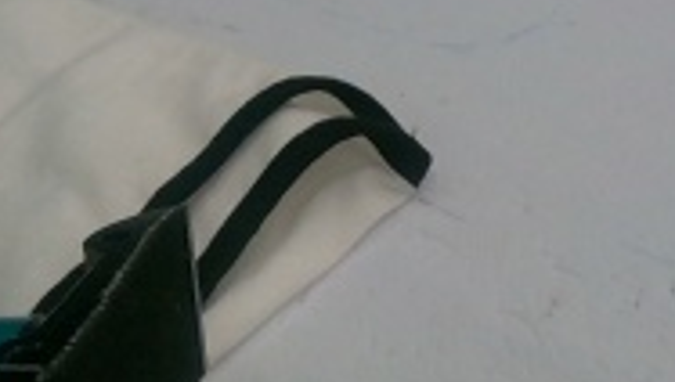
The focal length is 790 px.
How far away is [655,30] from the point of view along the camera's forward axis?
0.260m

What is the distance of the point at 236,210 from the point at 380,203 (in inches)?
1.47

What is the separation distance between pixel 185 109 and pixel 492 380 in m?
0.123

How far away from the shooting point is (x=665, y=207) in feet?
0.656

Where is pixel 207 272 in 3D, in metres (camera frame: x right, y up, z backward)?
(-0.030, -0.019, -0.186)

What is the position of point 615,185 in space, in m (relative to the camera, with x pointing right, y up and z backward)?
(0.075, 0.001, -0.207)

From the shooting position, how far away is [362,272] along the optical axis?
189 millimetres

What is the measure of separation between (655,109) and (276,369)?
138 mm

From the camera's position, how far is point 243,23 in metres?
0.270

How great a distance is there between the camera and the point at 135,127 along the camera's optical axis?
0.754 feet

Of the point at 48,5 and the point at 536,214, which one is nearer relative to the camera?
the point at 536,214

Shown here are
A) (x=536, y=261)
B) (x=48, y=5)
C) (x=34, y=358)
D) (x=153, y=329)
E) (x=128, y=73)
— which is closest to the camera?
(x=34, y=358)

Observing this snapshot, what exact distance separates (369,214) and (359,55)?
7.1 cm

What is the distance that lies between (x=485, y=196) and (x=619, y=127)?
0.163ft

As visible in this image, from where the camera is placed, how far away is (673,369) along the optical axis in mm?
164

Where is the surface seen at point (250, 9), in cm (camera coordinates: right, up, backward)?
(-2.9, 6.2, -27.7)

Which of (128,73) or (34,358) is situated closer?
(34,358)

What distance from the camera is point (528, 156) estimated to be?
0.217 metres

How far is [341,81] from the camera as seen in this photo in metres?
0.234

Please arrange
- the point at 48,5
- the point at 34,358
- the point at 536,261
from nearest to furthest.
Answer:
the point at 34,358 < the point at 536,261 < the point at 48,5

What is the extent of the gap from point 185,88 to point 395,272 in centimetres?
9.6

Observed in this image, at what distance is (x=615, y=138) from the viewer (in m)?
0.220

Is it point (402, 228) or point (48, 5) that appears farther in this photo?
point (48, 5)
